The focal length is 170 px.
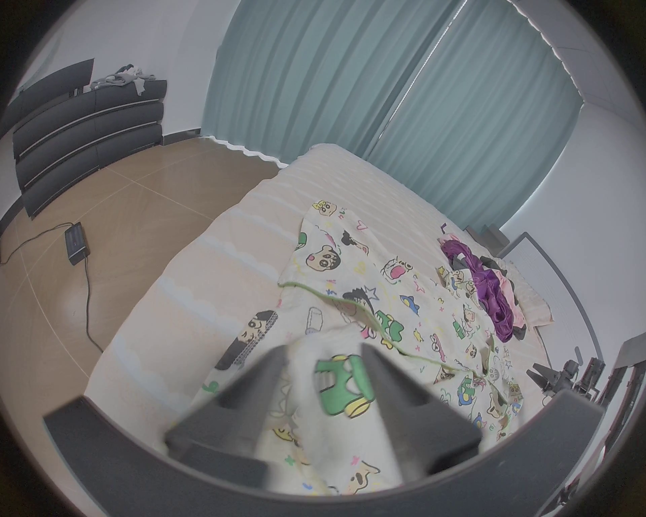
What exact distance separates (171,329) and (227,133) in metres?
1.91

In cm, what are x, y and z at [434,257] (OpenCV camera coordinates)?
(32.2, -0.3, 44.3)

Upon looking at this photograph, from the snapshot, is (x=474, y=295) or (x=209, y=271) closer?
(x=209, y=271)

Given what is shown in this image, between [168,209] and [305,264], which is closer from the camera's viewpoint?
[305,264]

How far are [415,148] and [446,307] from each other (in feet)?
4.62

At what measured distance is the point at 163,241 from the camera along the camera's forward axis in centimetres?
55.1

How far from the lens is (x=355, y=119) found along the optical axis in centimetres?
112.5

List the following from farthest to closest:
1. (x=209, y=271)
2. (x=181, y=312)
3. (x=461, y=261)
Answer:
(x=461, y=261) → (x=209, y=271) → (x=181, y=312)

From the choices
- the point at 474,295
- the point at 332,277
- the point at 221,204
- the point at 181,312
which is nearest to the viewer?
the point at 181,312

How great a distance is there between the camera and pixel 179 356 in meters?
0.10

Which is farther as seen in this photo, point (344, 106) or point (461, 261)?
point (344, 106)

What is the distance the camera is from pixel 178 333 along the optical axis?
0.373ft

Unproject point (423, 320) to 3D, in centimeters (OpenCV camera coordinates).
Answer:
(15.8, 9.7, 24.0)

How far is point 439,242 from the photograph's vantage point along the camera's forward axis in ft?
1.86

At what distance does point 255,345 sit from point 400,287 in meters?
0.23

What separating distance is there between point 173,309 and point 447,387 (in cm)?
33.1

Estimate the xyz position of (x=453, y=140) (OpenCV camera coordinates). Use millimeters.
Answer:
(1072, -964, 1031)

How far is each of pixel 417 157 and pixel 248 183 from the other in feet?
4.40

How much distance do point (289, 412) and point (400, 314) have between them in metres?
0.18

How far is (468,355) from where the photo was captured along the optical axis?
0.23 meters

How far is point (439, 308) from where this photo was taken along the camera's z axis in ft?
0.86

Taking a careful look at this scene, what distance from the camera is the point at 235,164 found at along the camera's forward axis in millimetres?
1191

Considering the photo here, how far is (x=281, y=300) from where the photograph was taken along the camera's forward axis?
0.18 meters
